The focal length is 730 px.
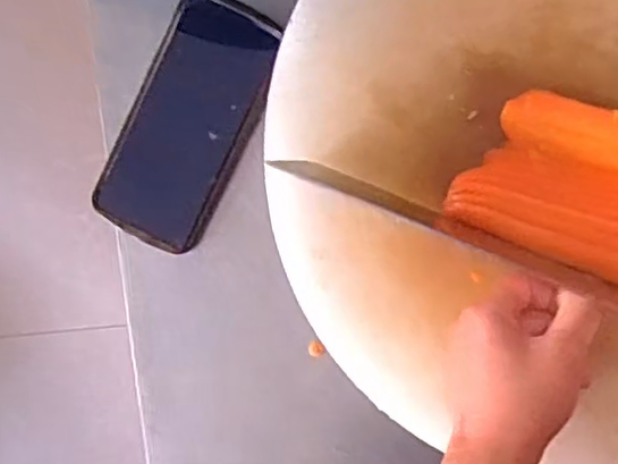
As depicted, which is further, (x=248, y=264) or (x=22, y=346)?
(x=22, y=346)

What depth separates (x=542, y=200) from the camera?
16.68 inches

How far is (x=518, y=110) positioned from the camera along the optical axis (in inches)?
16.71

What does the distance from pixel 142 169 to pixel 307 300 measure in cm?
14.1

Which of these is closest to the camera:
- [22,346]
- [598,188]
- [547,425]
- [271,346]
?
[547,425]

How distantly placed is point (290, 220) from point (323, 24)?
123 mm

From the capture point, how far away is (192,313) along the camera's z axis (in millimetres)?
517

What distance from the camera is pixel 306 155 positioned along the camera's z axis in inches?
18.08

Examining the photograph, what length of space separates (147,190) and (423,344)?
20.8cm

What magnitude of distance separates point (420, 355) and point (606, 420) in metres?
0.12

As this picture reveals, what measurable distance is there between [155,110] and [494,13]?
0.734 feet

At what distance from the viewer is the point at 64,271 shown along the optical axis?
1538 millimetres

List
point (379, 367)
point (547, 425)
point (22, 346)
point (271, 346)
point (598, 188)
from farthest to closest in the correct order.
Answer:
point (22, 346) > point (271, 346) > point (379, 367) > point (598, 188) > point (547, 425)

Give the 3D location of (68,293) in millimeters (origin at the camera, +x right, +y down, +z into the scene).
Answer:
(-494, 127, 1524)

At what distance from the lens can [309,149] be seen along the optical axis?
460 millimetres

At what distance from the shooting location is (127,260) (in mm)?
511

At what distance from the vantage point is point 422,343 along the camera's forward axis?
459 mm

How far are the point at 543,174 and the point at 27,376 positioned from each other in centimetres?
118.8

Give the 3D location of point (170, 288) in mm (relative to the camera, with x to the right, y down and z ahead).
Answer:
(-96, 40, 513)

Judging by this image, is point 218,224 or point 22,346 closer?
point 218,224

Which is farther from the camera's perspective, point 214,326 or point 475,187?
point 214,326

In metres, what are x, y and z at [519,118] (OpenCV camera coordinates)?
(0.122, -0.066, 0.425)

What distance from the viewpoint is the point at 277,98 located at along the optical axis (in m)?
0.47
